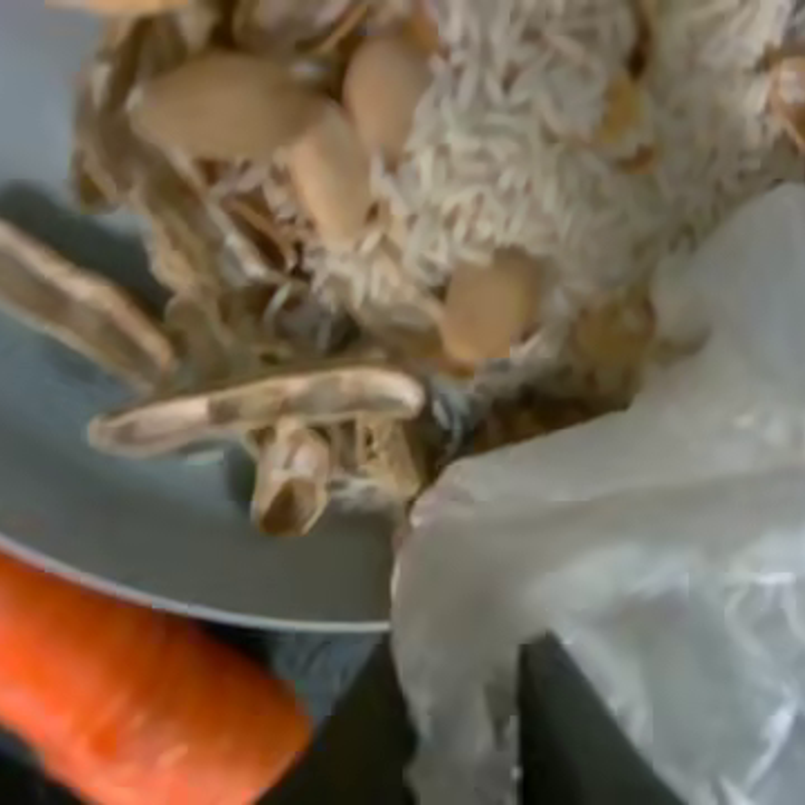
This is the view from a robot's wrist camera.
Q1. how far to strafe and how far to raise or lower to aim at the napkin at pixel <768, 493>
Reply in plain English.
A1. Slide 3.9 centimeters right and 2.1 centimeters up.

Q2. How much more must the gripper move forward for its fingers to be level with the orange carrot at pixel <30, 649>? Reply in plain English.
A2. Approx. 2.1 centimeters.

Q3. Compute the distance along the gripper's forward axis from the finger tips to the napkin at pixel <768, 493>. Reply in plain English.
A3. Looks like 0.9 centimeters.

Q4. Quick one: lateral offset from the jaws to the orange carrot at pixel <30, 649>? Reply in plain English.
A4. Approximately 7.5 centimeters left.

